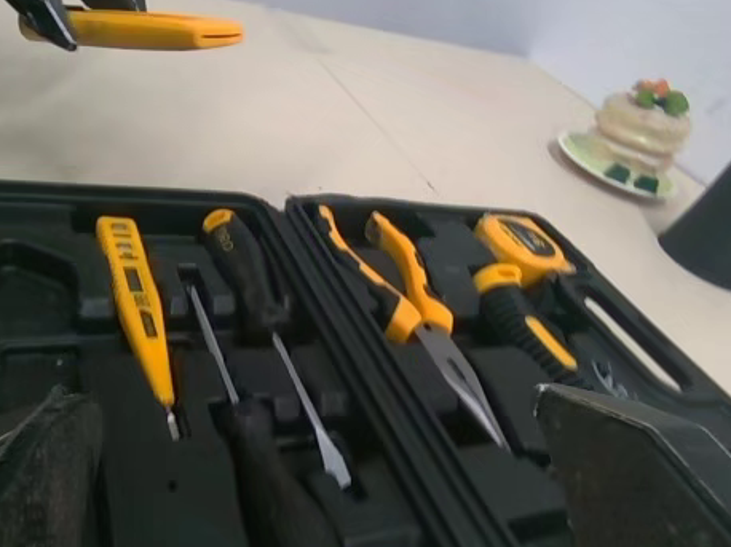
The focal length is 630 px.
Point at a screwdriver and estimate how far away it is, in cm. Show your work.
Location: (133, 284)
Opposite edges: (124, 332), (163, 322)
Apparent size = √((163 - 124)² + (332 - 322)²) = 40 px
Physical size ≈ 1.5 cm
Depth = focal length × physical size / apparent size = 630 × 1.5 / 40 = 23.6 cm
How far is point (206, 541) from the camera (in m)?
0.178
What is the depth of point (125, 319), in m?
0.237
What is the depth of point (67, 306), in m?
0.242
